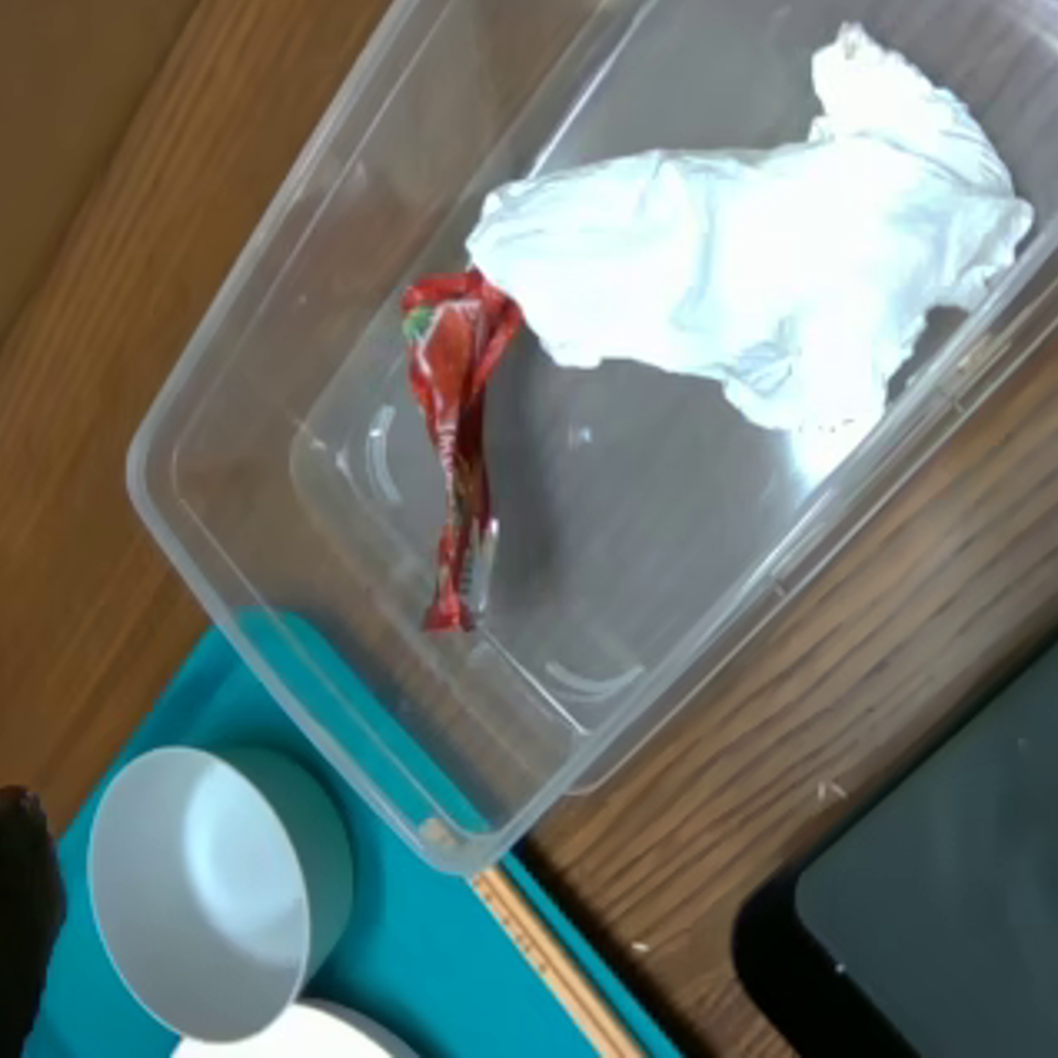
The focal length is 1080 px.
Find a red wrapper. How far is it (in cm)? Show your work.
Location: (457, 311)
Opposite edges: (462, 274), (462, 630)
Apparent size = 630 - 274 = 356 px
True size ~ 13.1 cm
Distance = focal length * true size / apparent size = 1080 * 13.1 / 356 = 39.7 cm
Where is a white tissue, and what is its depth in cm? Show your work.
Location: (746, 271)
Opposite edges: (558, 364), (999, 159)
Apparent size = sqrt((999 - 558)**2 + (364 - 159)**2) = 486 px
True size ~ 15.9 cm
Distance = focal length * true size / apparent size = 1080 * 15.9 / 486 = 35.3 cm
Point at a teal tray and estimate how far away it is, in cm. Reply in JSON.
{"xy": [427, 969], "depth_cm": 44.5}
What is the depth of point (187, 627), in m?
0.502
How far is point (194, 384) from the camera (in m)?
0.353
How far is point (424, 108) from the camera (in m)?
0.347
